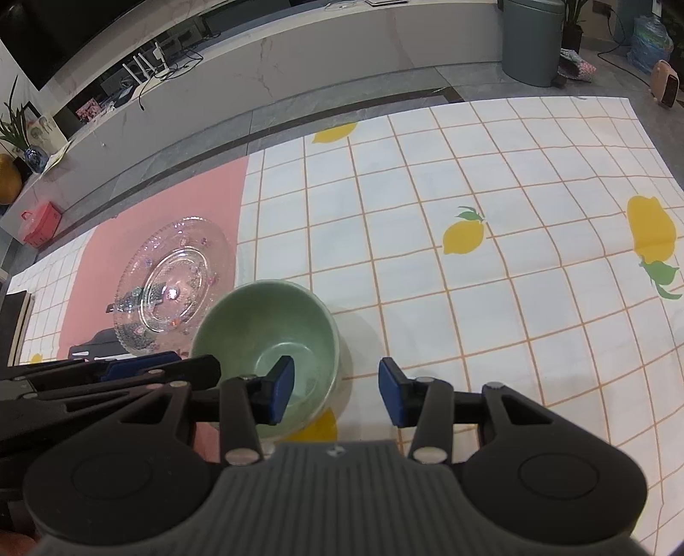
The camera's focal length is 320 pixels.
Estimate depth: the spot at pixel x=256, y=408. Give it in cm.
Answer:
9.2 centimeters.
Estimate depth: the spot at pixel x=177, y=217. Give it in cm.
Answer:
34.1 centimeters.
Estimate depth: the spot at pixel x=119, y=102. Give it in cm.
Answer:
104.9 centimeters.
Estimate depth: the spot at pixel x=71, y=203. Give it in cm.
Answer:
136.4 centimeters.
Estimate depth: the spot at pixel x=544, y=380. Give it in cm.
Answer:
17.8 centimeters.
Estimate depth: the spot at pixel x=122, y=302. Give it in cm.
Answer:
30.2 centimeters.
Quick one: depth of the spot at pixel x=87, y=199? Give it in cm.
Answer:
133.1 centimeters.
